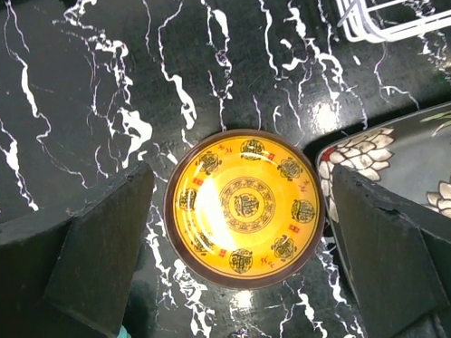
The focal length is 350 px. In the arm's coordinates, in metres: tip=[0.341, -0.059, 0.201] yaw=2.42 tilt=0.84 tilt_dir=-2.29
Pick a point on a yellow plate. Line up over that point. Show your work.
Yellow plate: at (244, 205)
Spot straight below the gripper: (245, 138)
Offset right in the image ≈ 0.000 m
Offset up in the image ≈ -0.064 m
Image right, in the arm's axes = (cos(yaw), sin(yaw)) = (cos(2.42), sin(2.42)) = (-0.751, 0.661)
Image up, in the arm's axes = (-sin(yaw), cos(yaw)) = (-0.661, -0.751)
Move = offset right · image right + offset up · image up = 0.000 · (-0.751, 0.661) + (-0.064) · (-0.661, -0.751) = (0.042, 0.048) m
Target = tip + move = (0.341, -0.059) + (0.042, 0.048) = (0.383, -0.011) m
Distance to move = √(0.042² + 0.048²) = 0.064 m
Lined up to begin with (within 0.02 m)? 0.064 ≥ 0.02, so no
